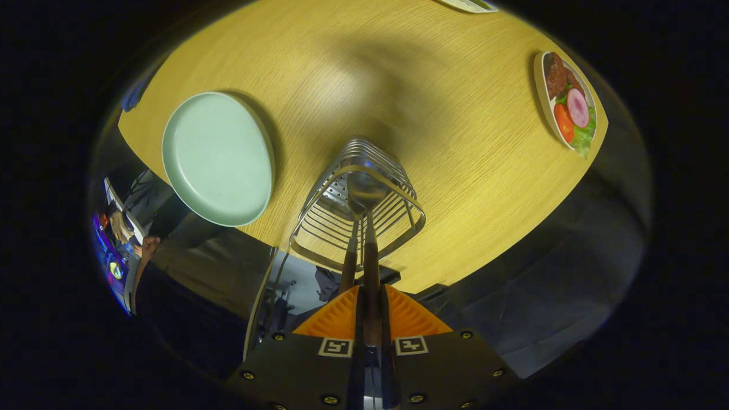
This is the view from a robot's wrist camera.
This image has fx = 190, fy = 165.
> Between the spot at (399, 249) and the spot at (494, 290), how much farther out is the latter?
~6.6 inches
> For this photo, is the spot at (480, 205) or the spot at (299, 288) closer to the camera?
The spot at (480, 205)
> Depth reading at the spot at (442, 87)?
~5.8 inches
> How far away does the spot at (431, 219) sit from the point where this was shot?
~10.0 inches
